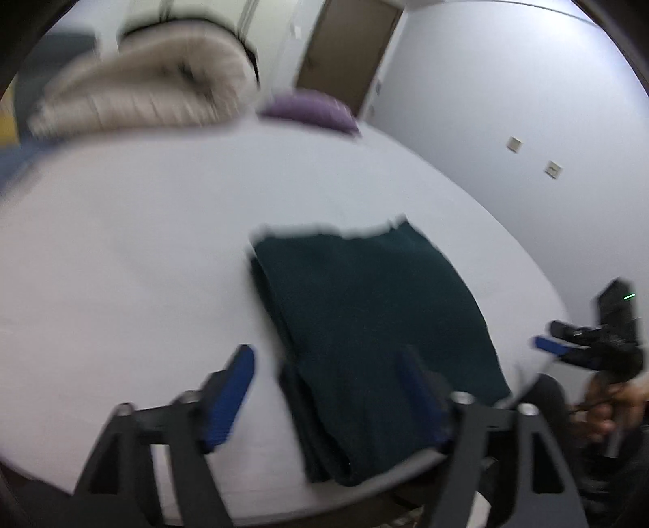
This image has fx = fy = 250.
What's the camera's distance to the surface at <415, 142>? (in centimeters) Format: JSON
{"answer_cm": 185.8}
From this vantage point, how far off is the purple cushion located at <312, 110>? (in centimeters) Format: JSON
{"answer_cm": 81.8}
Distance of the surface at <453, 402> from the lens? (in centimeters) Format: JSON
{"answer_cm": 7.0}
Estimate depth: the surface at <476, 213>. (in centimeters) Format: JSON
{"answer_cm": 70.0}
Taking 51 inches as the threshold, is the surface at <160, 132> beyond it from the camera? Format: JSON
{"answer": false}
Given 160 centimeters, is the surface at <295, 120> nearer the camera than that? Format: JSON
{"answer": true}
